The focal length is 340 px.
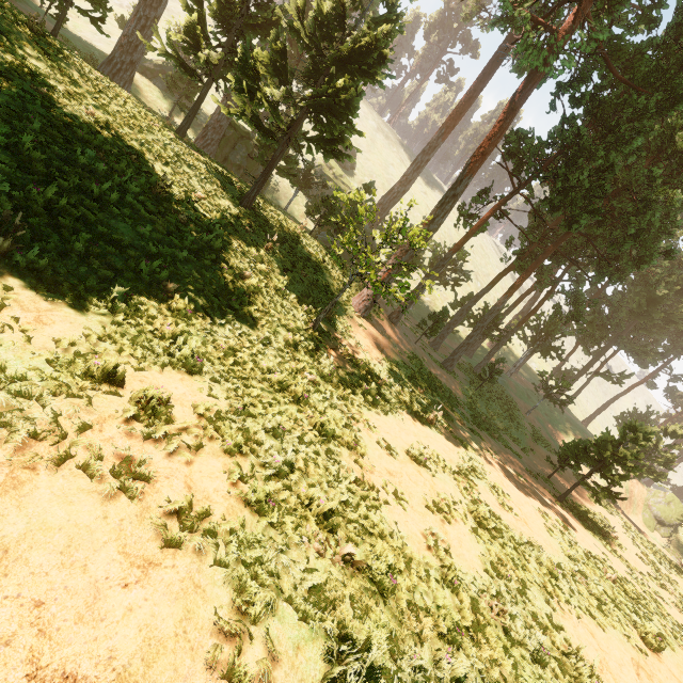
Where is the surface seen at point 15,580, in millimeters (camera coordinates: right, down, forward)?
(-2659, 1945, 2785)

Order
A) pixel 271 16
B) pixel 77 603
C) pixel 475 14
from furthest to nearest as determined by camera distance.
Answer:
pixel 475 14
pixel 271 16
pixel 77 603

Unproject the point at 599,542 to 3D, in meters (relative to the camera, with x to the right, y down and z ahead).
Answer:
(12.99, 10.14, 17.22)

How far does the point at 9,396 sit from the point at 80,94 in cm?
1394

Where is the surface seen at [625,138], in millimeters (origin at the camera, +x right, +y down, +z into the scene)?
(15199, -10864, 18250)

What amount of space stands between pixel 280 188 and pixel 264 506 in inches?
1538

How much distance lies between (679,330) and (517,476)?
42.7 metres

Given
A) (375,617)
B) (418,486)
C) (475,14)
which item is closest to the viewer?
(375,617)

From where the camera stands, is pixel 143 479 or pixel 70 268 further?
pixel 70 268

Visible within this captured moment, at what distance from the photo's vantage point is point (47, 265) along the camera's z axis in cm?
630

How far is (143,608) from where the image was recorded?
3.17 metres

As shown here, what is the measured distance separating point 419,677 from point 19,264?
877 centimetres

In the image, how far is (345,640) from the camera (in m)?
4.11

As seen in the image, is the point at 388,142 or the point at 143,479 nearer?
the point at 143,479

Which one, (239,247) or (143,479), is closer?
(143,479)

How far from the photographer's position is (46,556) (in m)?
3.03

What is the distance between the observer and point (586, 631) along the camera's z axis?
7.86 m

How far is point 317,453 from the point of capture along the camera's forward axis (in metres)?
7.22

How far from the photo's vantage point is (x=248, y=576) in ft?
12.8

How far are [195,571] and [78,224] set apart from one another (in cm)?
771

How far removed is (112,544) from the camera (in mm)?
3434

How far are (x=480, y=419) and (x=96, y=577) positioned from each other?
967 inches

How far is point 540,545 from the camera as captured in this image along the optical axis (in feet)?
33.9
